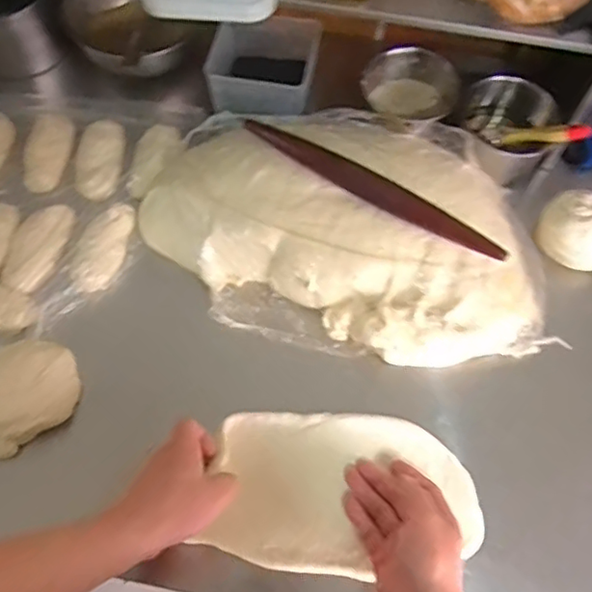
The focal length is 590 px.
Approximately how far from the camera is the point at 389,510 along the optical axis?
57.5 centimetres

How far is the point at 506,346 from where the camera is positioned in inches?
26.34

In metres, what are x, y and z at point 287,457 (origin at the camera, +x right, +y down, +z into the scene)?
(-0.008, 0.168, 0.615)

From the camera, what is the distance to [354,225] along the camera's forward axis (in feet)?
2.224

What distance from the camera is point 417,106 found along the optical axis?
827 mm

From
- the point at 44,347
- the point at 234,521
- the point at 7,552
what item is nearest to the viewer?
the point at 7,552

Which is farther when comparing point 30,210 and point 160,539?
point 30,210

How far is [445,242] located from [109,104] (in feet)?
1.723

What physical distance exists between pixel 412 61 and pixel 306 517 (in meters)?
0.609

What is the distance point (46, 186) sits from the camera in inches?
30.78

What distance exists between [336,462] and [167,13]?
0.517 meters

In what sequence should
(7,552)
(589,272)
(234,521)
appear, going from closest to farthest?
(7,552), (234,521), (589,272)

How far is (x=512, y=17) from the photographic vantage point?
63.5cm

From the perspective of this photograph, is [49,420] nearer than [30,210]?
Yes

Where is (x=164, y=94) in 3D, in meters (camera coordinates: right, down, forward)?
(-0.198, -0.303, 0.893)

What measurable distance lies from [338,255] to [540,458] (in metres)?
0.407

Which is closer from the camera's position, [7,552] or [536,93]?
[7,552]

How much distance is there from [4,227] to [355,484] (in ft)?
1.711

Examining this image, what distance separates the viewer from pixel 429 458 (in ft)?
2.037

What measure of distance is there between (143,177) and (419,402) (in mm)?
476

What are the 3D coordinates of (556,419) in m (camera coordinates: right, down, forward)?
(0.354, 0.168, 0.804)

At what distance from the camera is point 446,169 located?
2.349 ft

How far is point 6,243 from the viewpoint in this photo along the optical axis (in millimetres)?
724
